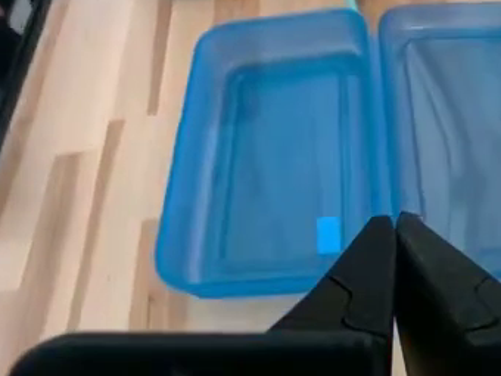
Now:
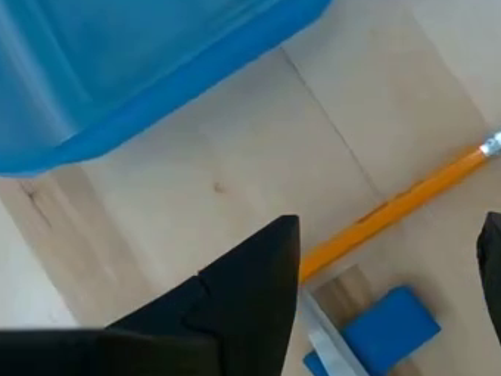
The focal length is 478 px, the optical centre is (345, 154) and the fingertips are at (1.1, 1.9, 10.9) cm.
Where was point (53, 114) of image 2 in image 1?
[195, 266]
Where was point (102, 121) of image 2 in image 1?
[218, 283]
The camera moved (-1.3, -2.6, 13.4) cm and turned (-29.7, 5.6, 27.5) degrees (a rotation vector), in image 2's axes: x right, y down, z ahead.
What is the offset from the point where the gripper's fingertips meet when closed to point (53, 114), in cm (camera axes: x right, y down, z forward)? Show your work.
Same point in image 1: (195, 266)
Lens distortion: small
Corrected for the turn = (195, 266) rotated by (29.7, -5.6, -27.5) degrees = (158, 92)
Parallax in x = 158 - 53 = 105 px
Pixels from centre = 158 - 345 = -187 px
Depth = (focal length * move right - pixels from centre * move ahead) / parallax = (478 * (-1.3) - (-187) * 13.4) / 105 = (-621.4 - (-2505.8)) / 105 = 1884.4 / 105 = 17.9 cm
Right of the camera = (x - centre x) * depth / focal length = (53 - 345) * 17.9 / 478 = -10.9 cm
Down from the camera = (y - centre y) * depth / focal length = (114 - 154) * 17.9 / 478 = -1.5 cm
Offset = (right, down, depth) - fingertips = (-10.9, -1.5, 17.9) - (1.1, 1.9, 10.9) = (-12.0, -3.4, 7.0) cm
Would closing now pinch that exact spot? no
